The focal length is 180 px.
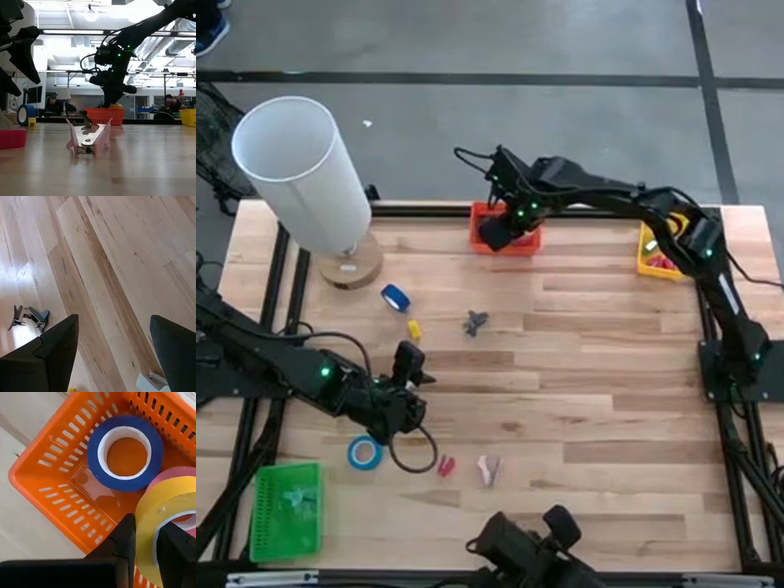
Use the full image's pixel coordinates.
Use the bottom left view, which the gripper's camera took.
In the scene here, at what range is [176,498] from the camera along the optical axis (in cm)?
7.5

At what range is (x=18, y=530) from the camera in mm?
199

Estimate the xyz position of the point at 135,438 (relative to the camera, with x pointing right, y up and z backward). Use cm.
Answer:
(3.4, 4.7, -15.6)

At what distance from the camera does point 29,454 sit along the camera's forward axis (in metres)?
0.127

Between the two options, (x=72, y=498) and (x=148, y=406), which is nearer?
(x=148, y=406)

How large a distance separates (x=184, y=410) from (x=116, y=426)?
0.187 ft

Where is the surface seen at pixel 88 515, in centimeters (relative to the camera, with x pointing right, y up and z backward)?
(-0.8, -2.2, -15.2)

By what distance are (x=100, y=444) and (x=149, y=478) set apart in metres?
0.050

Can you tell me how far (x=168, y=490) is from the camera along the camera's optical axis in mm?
82

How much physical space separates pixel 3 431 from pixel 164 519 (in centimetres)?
18.9

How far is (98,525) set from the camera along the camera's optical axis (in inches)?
5.94

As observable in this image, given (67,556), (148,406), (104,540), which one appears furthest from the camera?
(67,556)

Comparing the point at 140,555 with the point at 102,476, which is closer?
the point at 140,555

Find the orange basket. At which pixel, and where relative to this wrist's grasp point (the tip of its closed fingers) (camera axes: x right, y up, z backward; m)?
(49, 479), offset (-0.069, 0.028, -0.052)

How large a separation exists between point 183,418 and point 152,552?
0.280ft

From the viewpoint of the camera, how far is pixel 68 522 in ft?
0.423

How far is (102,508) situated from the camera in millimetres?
174

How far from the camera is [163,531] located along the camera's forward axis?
0.077 m

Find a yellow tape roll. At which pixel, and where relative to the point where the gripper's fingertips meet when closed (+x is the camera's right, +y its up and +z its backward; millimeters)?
(194, 520), offset (28, 0, 6)
